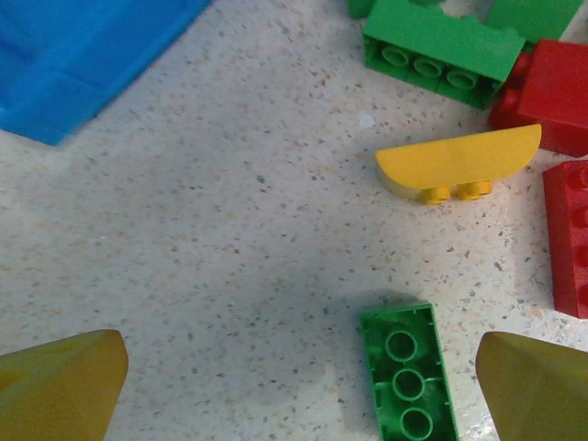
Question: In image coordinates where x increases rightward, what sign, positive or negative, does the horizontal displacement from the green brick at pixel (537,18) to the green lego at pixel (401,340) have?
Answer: negative

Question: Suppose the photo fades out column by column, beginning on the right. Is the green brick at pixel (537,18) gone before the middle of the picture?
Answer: yes

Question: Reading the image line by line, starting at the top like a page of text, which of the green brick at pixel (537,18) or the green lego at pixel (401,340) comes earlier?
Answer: the green brick

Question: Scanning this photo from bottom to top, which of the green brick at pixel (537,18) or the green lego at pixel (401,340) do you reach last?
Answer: the green brick

